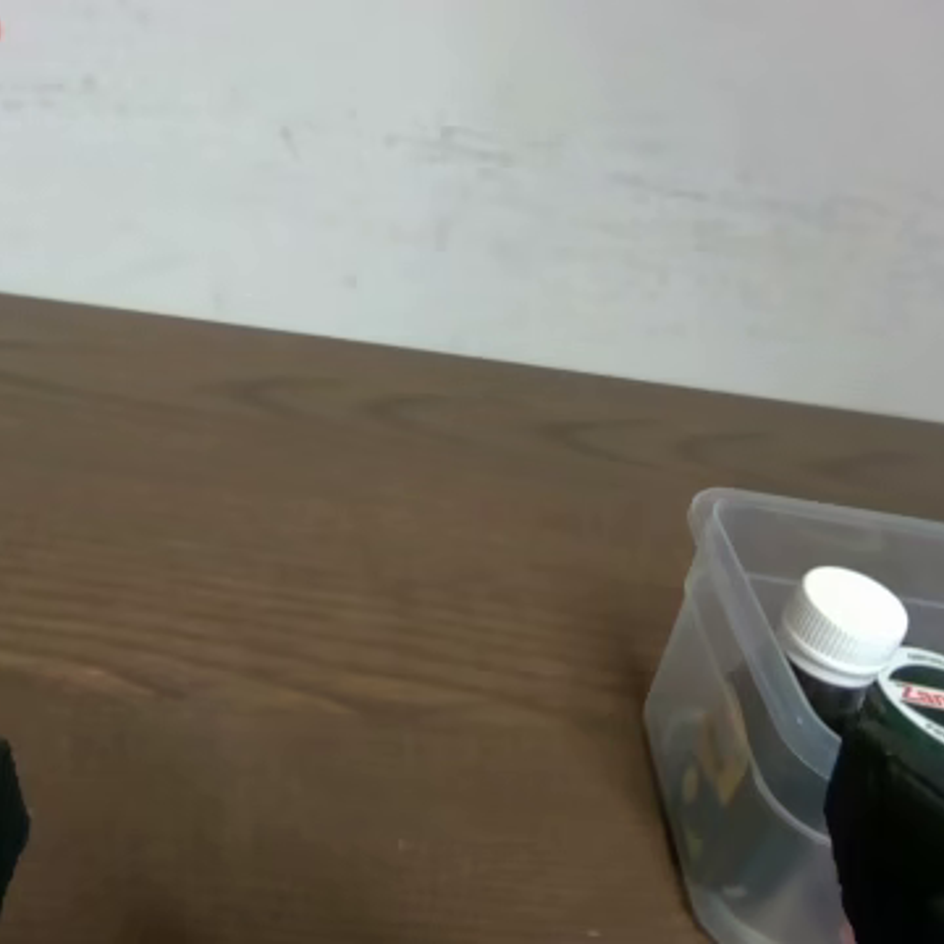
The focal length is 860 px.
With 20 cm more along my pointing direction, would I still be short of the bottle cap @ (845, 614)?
No

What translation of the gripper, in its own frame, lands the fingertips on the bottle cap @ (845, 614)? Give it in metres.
right: 0.121 / down: 0.064 / forward: 0.121

